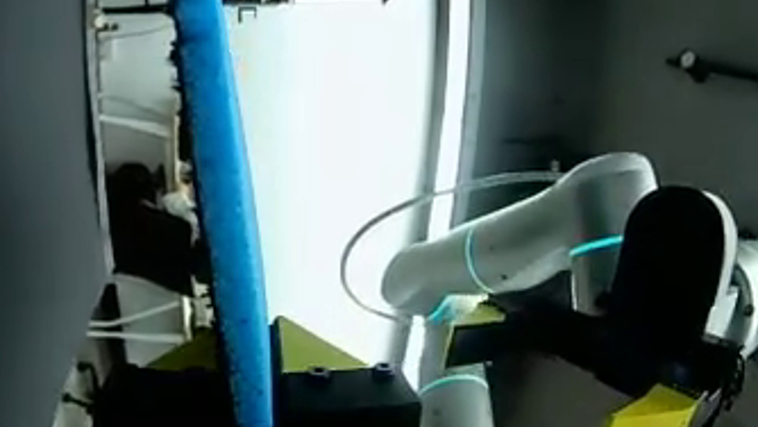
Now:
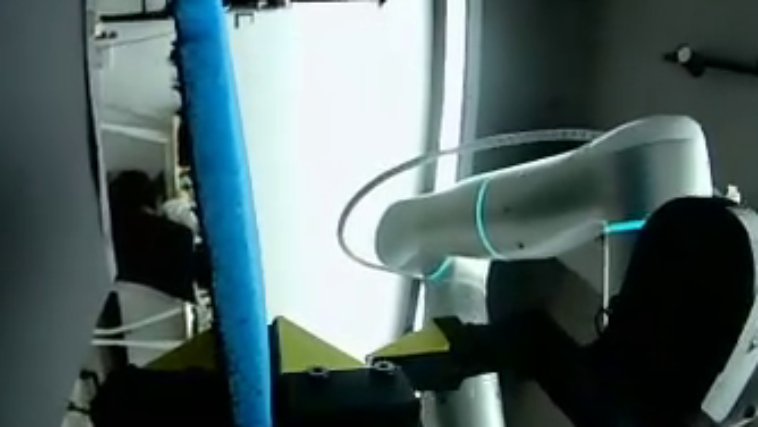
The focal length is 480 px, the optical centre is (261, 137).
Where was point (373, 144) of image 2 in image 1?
[377, 142]
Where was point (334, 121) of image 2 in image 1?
[336, 118]
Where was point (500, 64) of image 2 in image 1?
[503, 64]
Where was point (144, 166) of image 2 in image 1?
[144, 160]
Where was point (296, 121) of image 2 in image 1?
[297, 117]
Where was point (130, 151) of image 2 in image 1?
[131, 143]
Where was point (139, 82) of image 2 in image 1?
[141, 75]
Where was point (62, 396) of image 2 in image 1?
[56, 387]
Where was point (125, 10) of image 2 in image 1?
[128, 2]
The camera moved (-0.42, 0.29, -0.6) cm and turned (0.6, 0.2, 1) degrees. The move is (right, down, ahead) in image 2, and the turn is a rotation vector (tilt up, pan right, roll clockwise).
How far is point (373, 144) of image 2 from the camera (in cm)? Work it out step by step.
Match in image 1: (377, 142)
Lens distortion: small
Without the rotation = (377, 142) rotated by (-0.6, -0.2, -1) degrees = (375, 145)
Shift in x = 375 - 373 = 2 px, too small to triangulate
Depth by eye: about 330.2 cm
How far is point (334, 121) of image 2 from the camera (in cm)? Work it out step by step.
Match in image 1: (336, 118)
Lens distortion: small
Without the rotation = (336, 118) rotated by (-0.6, -0.2, -1) degrees = (334, 122)
Shift in y = 122 - 121 = 1 px, too small to triangulate
Depth by eye: about 322.9 cm
